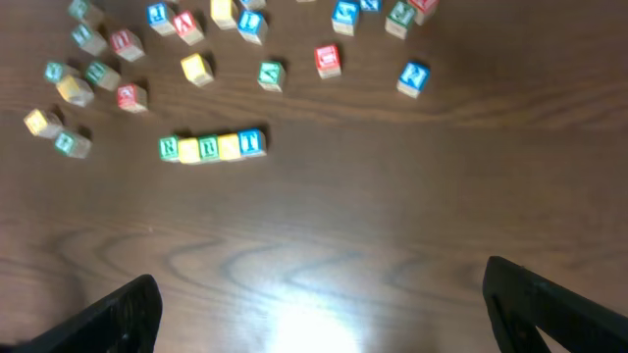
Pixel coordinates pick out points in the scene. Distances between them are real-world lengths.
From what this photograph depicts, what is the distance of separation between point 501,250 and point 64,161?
0.67 m

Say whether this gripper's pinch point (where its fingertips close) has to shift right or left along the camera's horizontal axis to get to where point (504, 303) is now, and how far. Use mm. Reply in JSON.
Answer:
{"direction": "right", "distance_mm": 52}

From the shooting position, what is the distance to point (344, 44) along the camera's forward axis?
45.8cm

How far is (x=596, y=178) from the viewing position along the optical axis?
0.40 meters

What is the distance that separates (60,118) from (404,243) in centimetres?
58.2

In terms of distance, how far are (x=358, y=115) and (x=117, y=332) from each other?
0.41 m

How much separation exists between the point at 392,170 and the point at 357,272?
147 mm

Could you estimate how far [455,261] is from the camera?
41.7 centimetres

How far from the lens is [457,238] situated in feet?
1.37

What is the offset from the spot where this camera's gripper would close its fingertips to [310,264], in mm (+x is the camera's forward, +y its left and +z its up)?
(351, 0, -90)

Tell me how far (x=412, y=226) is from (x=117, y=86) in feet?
1.66

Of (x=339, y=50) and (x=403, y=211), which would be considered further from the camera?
(x=339, y=50)

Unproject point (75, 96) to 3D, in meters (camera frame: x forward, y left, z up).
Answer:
(0.491, 0.367, 0.122)

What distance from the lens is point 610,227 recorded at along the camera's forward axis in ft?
1.28

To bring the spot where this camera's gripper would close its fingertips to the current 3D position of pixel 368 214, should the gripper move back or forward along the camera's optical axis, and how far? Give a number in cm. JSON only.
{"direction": "forward", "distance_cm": 34.3}

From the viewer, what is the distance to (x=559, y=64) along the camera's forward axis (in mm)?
413

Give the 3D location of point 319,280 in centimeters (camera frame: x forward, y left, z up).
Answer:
(44.3, -1.2, -14.7)

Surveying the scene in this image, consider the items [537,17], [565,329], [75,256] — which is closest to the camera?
[565,329]

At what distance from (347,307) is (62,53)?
2.022ft

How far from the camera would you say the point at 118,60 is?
51.4 cm

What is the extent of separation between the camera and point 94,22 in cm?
51.6

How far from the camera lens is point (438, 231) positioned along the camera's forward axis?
0.42m

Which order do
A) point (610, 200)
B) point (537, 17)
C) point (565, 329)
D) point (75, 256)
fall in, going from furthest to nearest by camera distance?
point (75, 256) → point (537, 17) → point (610, 200) → point (565, 329)

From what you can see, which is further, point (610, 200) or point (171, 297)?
point (171, 297)

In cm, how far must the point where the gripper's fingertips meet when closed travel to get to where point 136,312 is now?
4.7

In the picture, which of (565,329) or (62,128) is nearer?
(565,329)

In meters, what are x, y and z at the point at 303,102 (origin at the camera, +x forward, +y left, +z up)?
(0.462, 0.010, 0.105)
